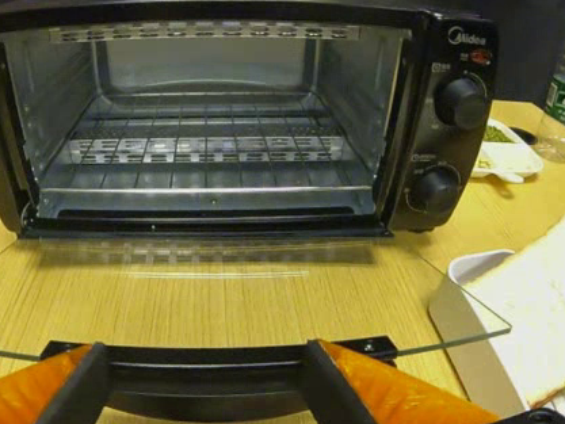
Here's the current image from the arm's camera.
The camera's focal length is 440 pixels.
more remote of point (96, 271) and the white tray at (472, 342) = point (96, 271)
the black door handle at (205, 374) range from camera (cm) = 14.0
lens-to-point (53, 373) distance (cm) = 11.3
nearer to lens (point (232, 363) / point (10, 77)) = point (232, 363)
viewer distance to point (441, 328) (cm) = 24.8
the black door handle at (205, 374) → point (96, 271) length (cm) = 16.5
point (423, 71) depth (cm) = 22.6
